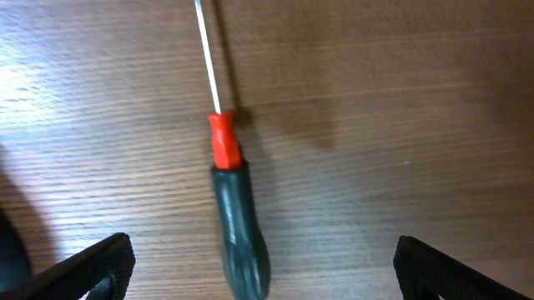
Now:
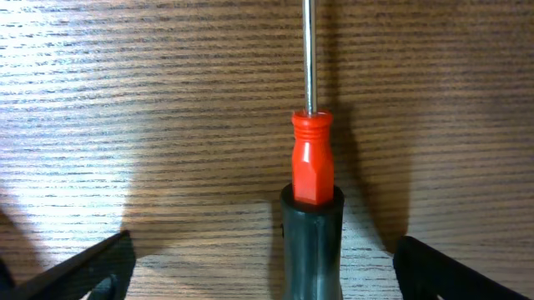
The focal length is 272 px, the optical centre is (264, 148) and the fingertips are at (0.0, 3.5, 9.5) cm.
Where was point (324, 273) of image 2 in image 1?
[243, 216]
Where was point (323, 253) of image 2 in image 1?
[239, 201]
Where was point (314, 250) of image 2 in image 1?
[233, 198]
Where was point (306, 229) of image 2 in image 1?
[226, 185]
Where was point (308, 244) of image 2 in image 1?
[229, 196]
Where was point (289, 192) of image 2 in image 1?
[214, 164]
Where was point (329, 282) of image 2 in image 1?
[248, 222]
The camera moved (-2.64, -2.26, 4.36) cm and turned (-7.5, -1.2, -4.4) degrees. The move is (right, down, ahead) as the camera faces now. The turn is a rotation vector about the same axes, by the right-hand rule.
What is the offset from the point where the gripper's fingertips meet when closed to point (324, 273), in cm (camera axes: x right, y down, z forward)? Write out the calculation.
Match in image 1: (243, 216)
Lens distortion: small
Corrected for the turn = (243, 216) rotated by (7.5, 1.2, 4.4) degrees = (245, 178)
Shift in y = 178 - 273 = -95 px
Pixels from centre = 178 - 148 = 30 px
Depth = (focal length × move down - pixels from centre × move ahead) / shift = (272 × (-2.26) - 30 × 4.36) / (-95) = (-614.72 - 130.8) / (-95) = -745.52 / (-95) = 7.8 cm
Right of the camera = (x - centre x) × depth / focal length = (324 - 264) × 7.8 / 272 = 1.7 cm
Down from the camera = (y - centre y) × depth / focal length = (273 - 148) × 7.8 / 272 = 3.6 cm
Offset = (right, down, depth) - fingertips = (1.7, 3.6, 7.8) - (0.0, 3.5, 9.5) = (1.7, 0.1, -1.7) cm
Is that point where the fingertips would close? yes
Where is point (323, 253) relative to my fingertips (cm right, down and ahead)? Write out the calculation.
Match in image 1: (239, 201)
Lens distortion: small
Corrected for the turn = (239, 201) rotated by (7.5, 1.2, 4.4) degrees = (243, 163)
Shift in y = 163 - 253 = -90 px
Pixels from centre = 163 - 148 = 15 px
Depth = (focal length × move down - pixels from centre × move ahead) / shift = (272 × (-2.26) - 15 × 4.36) / (-90) = (-614.72 - 65.4) / (-90) = -680.12 / (-90) = 7.6 cm
Right of the camera = (x - centre x) × depth / focal length = (323 - 264) × 7.6 / 272 = 1.6 cm
Down from the camera = (y - centre y) × depth / focal length = (253 - 148) × 7.6 / 272 = 2.9 cm
Offset = (right, down, depth) - fingertips = (1.6, 2.9, 7.6) - (0.0, 3.5, 9.5) = (1.6, -0.6, -1.9) cm
Is that point where the fingertips would close? maybe
